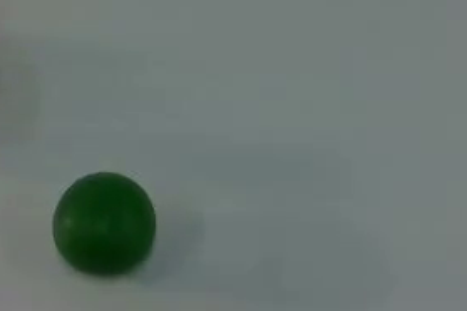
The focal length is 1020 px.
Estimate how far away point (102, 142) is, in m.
0.48
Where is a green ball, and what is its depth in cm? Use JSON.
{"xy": [102, 218], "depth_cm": 41.5}
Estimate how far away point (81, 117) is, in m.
0.49
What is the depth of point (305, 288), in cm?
43.7
